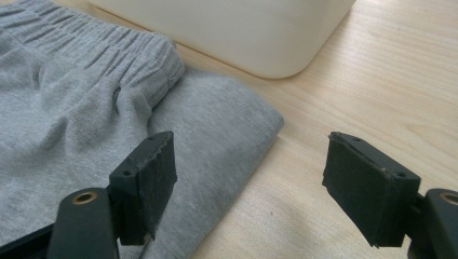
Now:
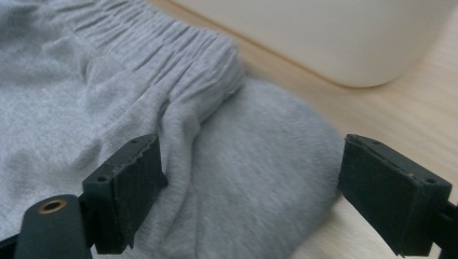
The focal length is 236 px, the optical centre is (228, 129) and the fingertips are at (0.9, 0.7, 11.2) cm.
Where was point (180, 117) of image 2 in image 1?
[130, 96]
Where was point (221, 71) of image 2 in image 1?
[162, 61]
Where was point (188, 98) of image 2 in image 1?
[136, 83]
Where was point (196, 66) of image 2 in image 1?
[139, 58]
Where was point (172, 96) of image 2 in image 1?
[122, 83]
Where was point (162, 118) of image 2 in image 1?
[116, 100]
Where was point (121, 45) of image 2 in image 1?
[70, 50]
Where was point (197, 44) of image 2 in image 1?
[138, 42]
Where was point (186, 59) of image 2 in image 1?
[131, 55]
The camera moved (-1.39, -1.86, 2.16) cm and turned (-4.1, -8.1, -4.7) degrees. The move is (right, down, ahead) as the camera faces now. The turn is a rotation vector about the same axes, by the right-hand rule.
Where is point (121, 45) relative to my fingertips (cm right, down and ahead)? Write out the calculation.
Same point in image 1: (70, 50)
Lens distortion: small
Corrected for the turn = (70, 50) rotated by (4.1, 8.1, 4.7) degrees = (118, 27)
Shift in y = 27 − 45 = -18 px
Pixels from centre = 27 − 129 = -102 px
Depth = (focal length × move down − pixels from centre × move ahead) ÷ shift = (236 × (-1.86) − (-102) × 2.16) ÷ (-18) = (-438.96 − (-220.32)) ÷ (-18) = -218.64 ÷ (-18) = 12.1 cm
Right of the camera = (x − centre x) × depth ÷ focal length = (121 − 228) × 12.1 ÷ 236 = -5.5 cm
Down from the camera = (y − centre y) × depth ÷ focal length = (45 − 129) × 12.1 ÷ 236 = -4.3 cm
From the fingertips = (right, down, depth) − fingertips = (-5.5, -4.3, 12.1) − (0.9, 0.7, 11.2) = (-6.4, -5.0, 0.9) cm
Between the fingers? no
